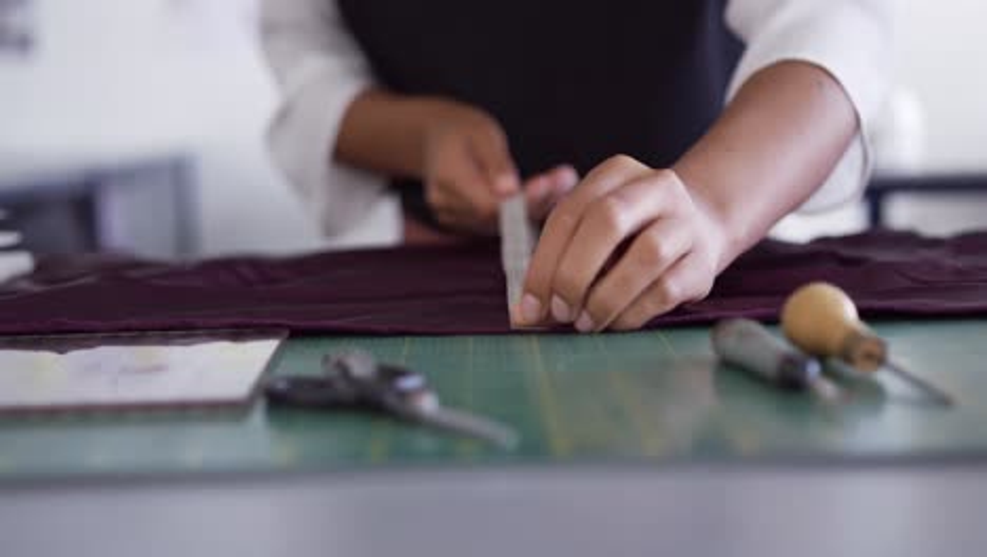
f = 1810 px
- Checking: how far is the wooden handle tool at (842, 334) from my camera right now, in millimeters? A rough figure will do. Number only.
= 909
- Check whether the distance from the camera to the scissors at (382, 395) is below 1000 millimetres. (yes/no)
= yes
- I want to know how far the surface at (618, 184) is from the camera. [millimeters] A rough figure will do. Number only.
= 1037
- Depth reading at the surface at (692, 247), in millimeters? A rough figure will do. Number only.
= 1045
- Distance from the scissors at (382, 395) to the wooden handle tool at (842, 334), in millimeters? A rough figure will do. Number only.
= 235
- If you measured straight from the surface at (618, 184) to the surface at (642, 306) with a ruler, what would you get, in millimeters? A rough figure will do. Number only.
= 72
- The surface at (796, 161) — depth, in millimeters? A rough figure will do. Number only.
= 1154
